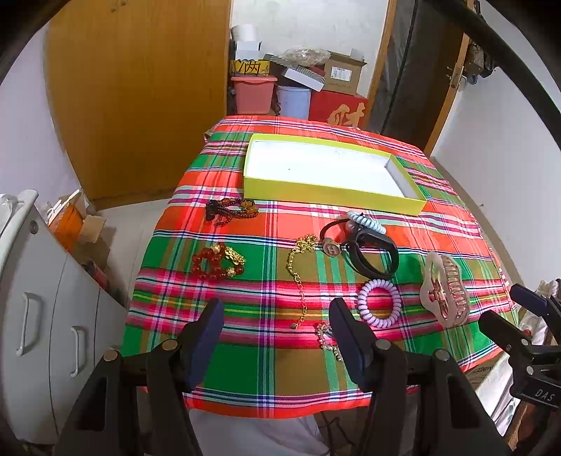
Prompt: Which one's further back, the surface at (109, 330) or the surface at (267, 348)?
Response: the surface at (109, 330)

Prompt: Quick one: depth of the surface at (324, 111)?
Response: about 1087 millimeters

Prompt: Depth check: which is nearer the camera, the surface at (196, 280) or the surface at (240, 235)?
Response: the surface at (196, 280)

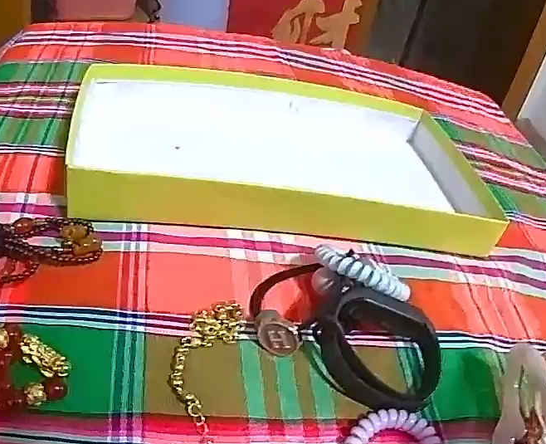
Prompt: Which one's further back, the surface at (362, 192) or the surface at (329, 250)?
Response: the surface at (362, 192)

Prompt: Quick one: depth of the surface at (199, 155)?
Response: about 337 millimeters

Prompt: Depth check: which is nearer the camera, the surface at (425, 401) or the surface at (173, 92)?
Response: the surface at (425, 401)

